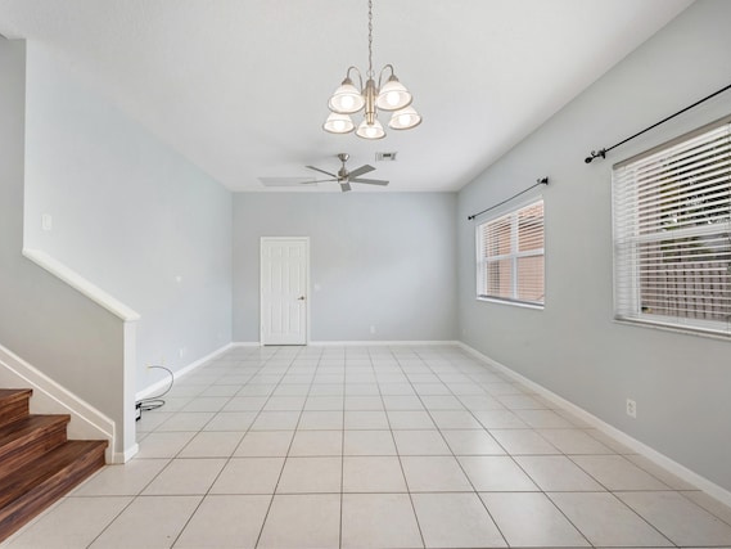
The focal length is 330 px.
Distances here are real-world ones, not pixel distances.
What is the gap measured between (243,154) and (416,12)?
2834mm

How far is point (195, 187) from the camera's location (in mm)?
4462

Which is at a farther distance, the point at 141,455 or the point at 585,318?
the point at 585,318

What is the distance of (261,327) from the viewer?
5.91 m

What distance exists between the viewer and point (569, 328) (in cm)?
309

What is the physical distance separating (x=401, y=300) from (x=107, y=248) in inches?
177

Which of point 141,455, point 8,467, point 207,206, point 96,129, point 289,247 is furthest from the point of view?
point 289,247

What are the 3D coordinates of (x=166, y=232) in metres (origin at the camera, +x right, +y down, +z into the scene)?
(-2.35, -0.50, 3.69)

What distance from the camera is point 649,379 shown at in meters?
2.29

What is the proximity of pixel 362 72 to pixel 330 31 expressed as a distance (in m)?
0.47

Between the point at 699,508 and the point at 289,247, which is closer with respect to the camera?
the point at 699,508

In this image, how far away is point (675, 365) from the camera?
6.95ft

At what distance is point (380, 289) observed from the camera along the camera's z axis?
6.06 m

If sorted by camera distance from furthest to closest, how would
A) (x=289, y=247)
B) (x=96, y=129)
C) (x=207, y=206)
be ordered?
(x=289, y=247)
(x=207, y=206)
(x=96, y=129)

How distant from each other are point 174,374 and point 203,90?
313cm

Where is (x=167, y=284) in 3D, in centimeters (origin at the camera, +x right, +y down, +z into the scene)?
(-234, 12, 371)

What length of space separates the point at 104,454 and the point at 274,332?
3.83 m

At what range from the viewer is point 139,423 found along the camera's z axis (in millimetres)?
2708

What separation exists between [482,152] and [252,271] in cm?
423

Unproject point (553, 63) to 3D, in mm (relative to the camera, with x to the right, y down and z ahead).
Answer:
(1368, -1551, 2481)

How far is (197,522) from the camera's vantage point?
1.62m

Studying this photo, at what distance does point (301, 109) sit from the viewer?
302 centimetres

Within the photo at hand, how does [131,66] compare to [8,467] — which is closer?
[8,467]
